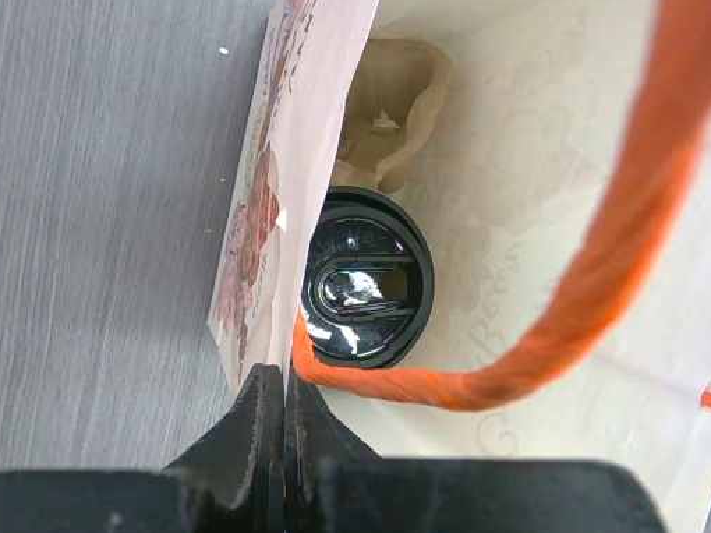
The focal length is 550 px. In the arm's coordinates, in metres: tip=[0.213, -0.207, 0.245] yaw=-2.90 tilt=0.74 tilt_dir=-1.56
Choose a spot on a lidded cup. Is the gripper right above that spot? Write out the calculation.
Lidded cup: pixel (365, 290)
Spot straight below the gripper: (217, 287)
Offset right in the picture ≈ 0.053 m
Offset up in the picture ≈ 0.012 m
Picture right, in the arm's axes = (cos(yaw), sin(yaw)) = (cos(-2.90), sin(-2.90)) = (-0.971, -0.239)
Picture up, in the arm's axes = (-sin(yaw), cos(yaw)) = (0.239, -0.971)
Move = offset right × picture right + offset up × picture up = 0.053 × (-0.971, -0.239) + 0.012 × (0.239, -0.971) = (-0.049, -0.024) m
Target = tip + move = (0.213, -0.207) + (-0.049, -0.024) = (0.164, -0.231) m
Length of the move = √((-0.049)² + (-0.024)²) = 0.055 m
Lined up (within 0.02 m)? 0.055 ≥ 0.02, so no
